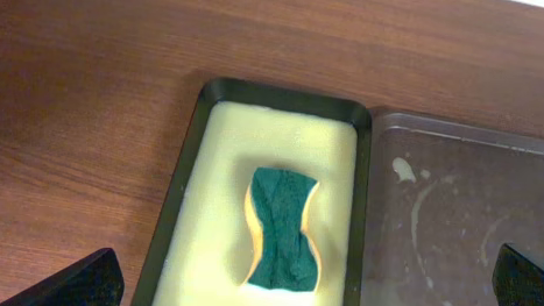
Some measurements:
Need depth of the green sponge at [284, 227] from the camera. Approx. 363 mm
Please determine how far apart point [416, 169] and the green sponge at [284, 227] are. Approx. 175 mm
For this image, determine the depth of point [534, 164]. Approx. 433 mm
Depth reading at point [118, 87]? Approx. 462 mm
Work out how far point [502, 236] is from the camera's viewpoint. Approx. 394 mm
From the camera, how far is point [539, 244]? Approx. 391 mm
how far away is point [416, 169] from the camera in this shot Approx. 426 mm
